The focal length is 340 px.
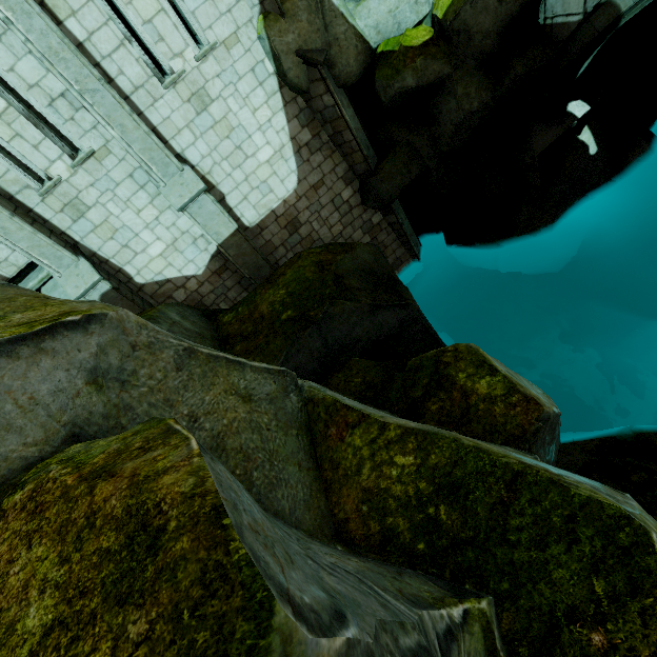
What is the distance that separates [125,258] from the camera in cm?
845

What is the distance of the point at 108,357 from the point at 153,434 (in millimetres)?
1086

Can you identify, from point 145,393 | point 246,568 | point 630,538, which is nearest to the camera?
point 246,568

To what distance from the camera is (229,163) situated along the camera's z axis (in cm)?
843

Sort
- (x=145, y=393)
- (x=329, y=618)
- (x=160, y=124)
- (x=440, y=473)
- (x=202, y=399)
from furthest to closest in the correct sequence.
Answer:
(x=160, y=124) → (x=202, y=399) → (x=145, y=393) → (x=440, y=473) → (x=329, y=618)

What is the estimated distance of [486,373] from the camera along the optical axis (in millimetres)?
4616

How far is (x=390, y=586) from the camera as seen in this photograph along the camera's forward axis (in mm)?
1722

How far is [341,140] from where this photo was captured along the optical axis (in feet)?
29.9

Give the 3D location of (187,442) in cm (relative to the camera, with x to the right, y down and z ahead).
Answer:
(-62, 51, 150)

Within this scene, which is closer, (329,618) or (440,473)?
(329,618)

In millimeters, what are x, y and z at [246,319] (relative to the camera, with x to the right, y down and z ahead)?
(-1984, -218, 8201)

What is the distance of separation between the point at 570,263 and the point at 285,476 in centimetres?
1324

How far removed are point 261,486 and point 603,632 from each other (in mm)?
2040

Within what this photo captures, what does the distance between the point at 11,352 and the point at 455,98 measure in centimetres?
885

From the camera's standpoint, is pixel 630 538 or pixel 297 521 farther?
pixel 297 521

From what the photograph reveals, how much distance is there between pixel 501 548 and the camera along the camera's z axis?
1923mm

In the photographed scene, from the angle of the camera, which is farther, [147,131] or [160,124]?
[160,124]

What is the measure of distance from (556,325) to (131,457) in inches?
503

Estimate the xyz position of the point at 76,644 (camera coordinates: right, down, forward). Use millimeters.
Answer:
(-753, 945, 1011)

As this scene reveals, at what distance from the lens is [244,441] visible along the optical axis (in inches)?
106

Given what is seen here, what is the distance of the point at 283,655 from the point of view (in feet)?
2.94

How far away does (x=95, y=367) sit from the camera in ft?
7.61

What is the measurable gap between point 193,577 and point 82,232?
9.10 meters
